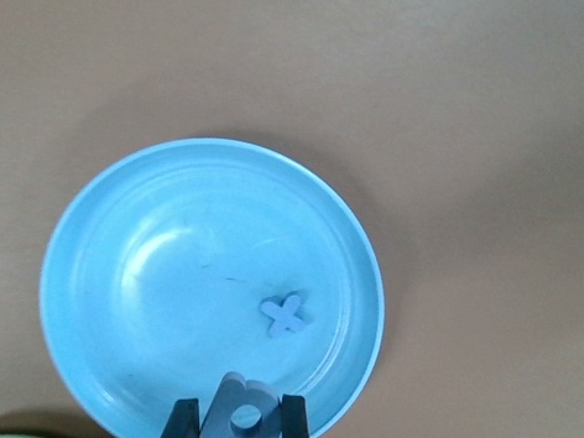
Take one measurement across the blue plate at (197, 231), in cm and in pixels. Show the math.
True span: about 19.5 cm
Opposite edges: (40, 298), (379, 282)
Span in the image = sqrt((379 - 40)^2 + (298 - 282)^2) = 339 px
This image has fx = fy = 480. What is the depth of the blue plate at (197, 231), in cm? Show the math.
Distance from the camera = focal length * true span / span in the image = 480 * 19.5 / 339 = 27.6 cm
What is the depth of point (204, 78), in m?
0.28
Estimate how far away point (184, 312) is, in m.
0.30
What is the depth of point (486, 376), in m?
0.30
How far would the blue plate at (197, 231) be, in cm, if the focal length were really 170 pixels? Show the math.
Distance from the camera = focal length * true span / span in the image = 170 * 19.5 / 339 = 9.8 cm
